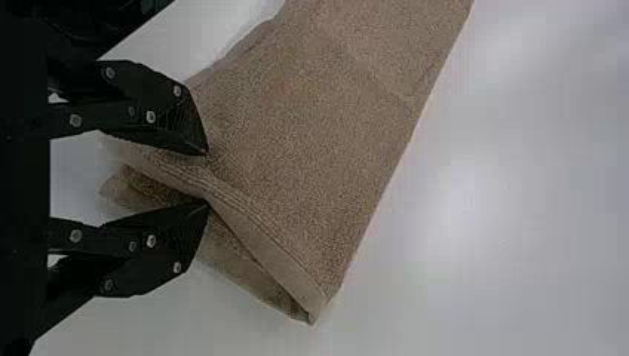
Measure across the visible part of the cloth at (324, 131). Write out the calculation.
Real size ≈ 15.9 cm
Endpoints: (200, 72), (394, 165)
Size in pixels = √((394 − 200)² + (165 − 72)²) = 215 px
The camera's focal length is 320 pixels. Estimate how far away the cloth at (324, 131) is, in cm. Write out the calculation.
Distance = focal length × real size ÷ size in pixels = 320 × 15.9 ÷ 215 = 23.7 cm
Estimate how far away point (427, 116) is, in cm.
31.3
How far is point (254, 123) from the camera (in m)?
0.217
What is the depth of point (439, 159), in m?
0.302
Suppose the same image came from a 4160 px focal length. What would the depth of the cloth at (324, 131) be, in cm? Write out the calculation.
Distance = focal length × real size ÷ size in pixels = 4160 × 15.9 ÷ 215 = 307.6 cm
